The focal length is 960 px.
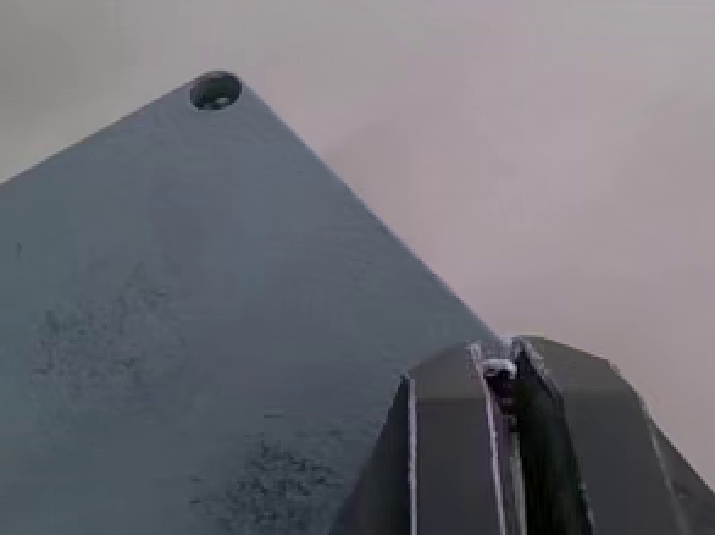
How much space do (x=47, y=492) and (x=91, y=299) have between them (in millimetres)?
26

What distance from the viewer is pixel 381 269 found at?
0.122m

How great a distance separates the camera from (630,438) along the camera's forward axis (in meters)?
0.075

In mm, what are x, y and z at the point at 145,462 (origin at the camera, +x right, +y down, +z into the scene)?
(-24, 22, 107)

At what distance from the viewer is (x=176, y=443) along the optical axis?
0.108 meters

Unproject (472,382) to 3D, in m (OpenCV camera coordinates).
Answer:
(0.012, 0.012, 0.097)

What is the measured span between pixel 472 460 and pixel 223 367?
4.3cm

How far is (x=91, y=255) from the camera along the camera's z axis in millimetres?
127

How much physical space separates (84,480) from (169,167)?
0.047m

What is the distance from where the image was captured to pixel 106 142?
0.462 feet

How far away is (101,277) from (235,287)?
18mm

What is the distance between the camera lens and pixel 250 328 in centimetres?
11.8

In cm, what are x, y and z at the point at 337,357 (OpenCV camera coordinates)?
(-0.2, 1.1, 11.4)

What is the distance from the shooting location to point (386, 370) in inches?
4.37

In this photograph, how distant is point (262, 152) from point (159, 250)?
2.1 centimetres

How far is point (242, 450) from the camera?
0.350 ft

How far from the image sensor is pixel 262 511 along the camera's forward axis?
0.102m
